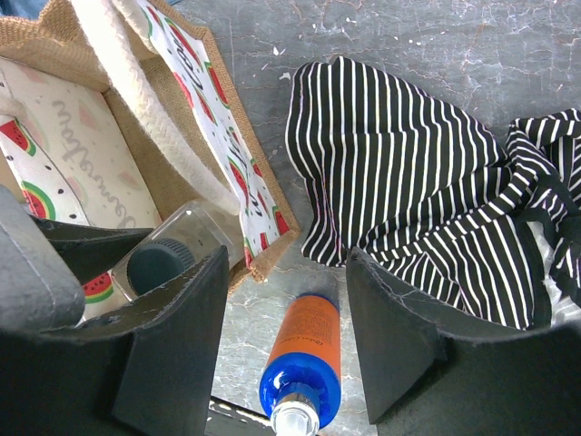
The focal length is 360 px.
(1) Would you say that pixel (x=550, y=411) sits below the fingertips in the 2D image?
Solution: yep
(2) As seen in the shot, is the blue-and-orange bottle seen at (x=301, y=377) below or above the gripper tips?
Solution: below
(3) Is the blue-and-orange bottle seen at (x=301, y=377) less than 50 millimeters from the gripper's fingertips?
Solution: nope
